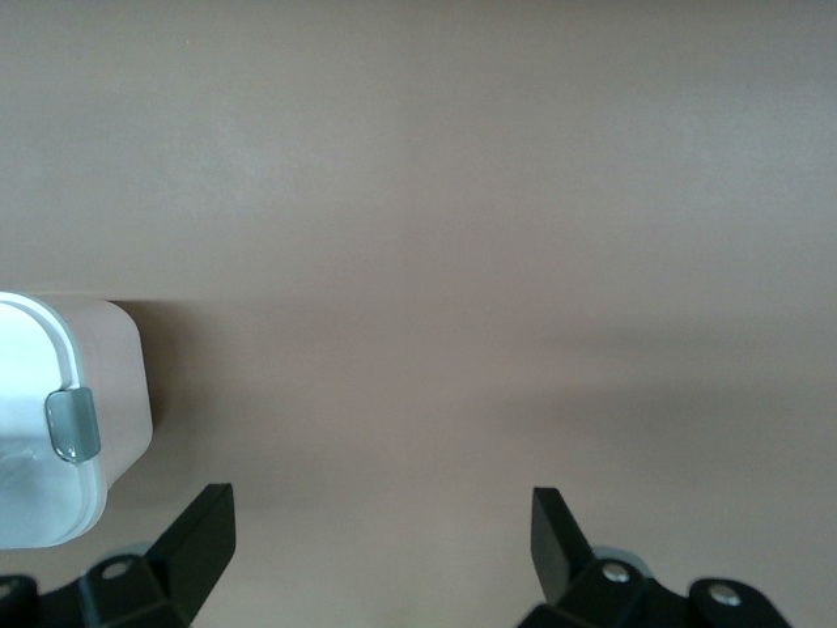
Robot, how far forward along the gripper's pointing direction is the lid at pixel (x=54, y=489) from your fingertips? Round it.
Approximately 27 centimeters.
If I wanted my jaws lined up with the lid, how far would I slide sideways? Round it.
31 centimeters left.
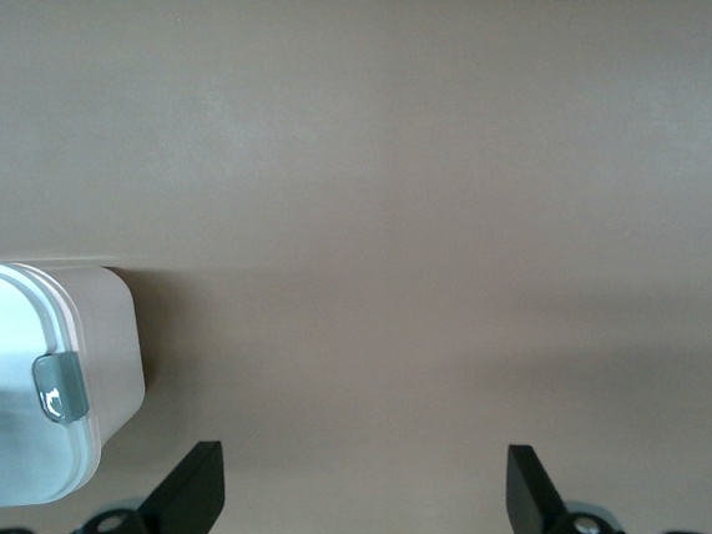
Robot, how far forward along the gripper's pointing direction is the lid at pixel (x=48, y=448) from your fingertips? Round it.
Approximately 27 centimeters.
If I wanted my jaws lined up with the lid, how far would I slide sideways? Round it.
32 centimeters left.
